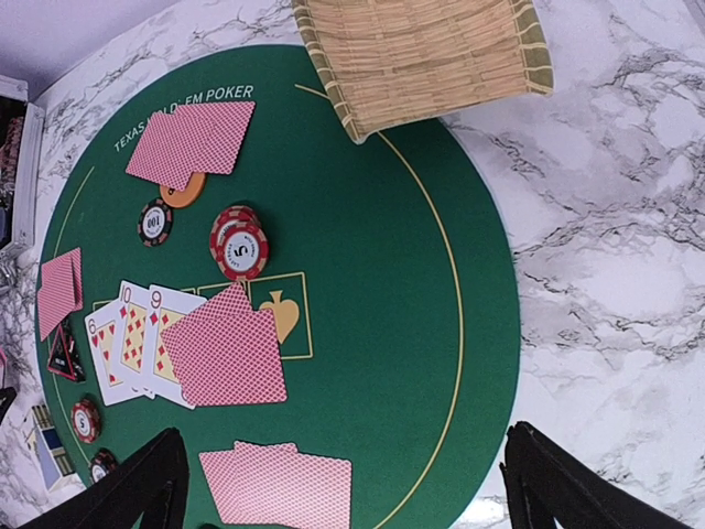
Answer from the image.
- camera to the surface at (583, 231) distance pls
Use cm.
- 20.1 cm
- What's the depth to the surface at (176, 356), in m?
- 0.270 m
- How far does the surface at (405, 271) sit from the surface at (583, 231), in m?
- 0.115 m
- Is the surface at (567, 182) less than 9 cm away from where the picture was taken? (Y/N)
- N
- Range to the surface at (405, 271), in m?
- 0.228 m
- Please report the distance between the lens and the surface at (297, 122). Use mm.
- 263 mm
